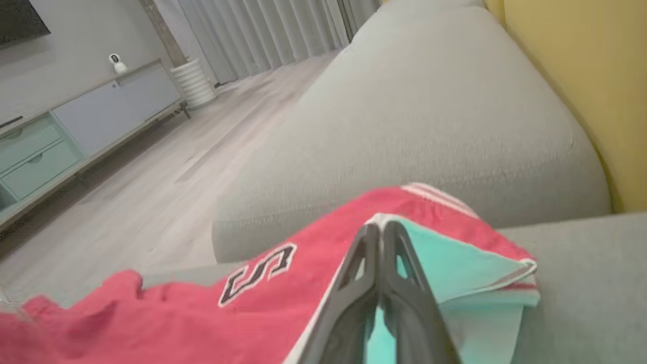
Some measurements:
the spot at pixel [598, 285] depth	0.18 meters
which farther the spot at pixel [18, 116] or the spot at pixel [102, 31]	the spot at pixel [102, 31]
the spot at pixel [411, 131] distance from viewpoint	0.49 meters
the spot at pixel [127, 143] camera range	3.15 meters
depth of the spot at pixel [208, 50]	4.05 meters
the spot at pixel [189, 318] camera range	0.25 meters
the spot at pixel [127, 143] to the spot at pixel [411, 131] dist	3.17 meters
